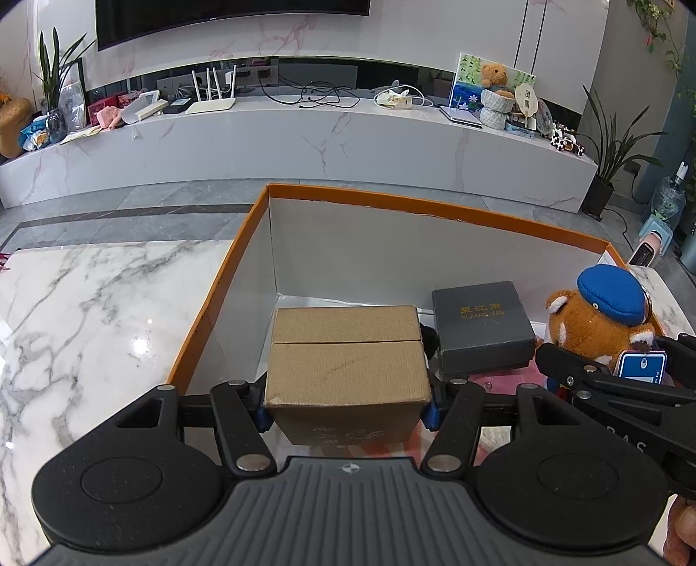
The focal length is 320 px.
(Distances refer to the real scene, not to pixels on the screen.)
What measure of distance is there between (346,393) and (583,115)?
193.0 cm

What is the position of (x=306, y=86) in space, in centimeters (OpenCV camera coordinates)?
(-18.9, -90.5, 122.9)

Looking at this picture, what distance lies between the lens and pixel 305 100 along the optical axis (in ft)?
3.682

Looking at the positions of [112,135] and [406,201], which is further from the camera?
[112,135]

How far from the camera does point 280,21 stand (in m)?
0.961

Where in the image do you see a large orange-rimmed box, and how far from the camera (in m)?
[331, 194], 0.216 m

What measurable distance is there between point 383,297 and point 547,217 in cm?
139.3

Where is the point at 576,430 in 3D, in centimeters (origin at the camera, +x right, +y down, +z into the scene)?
(5.7, 3.5, 6.1)

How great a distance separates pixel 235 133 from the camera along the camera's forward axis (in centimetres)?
109.3

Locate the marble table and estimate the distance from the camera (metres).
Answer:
[87, 314], 0.258 metres

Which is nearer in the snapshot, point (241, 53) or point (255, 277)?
point (255, 277)

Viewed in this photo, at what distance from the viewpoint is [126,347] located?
241mm

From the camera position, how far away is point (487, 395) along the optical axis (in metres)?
0.094

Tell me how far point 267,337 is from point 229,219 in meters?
0.910

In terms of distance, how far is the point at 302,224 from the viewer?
0.235 meters

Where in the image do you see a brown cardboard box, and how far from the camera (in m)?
(346, 370), 0.106 m

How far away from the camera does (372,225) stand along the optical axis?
231 mm

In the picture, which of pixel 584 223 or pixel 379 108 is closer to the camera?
pixel 379 108

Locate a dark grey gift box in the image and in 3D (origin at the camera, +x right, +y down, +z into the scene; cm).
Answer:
[483, 327], at (9.9, 2.6, 22.5)

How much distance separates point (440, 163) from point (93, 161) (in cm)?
156.1

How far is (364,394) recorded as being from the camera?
10.0 centimetres
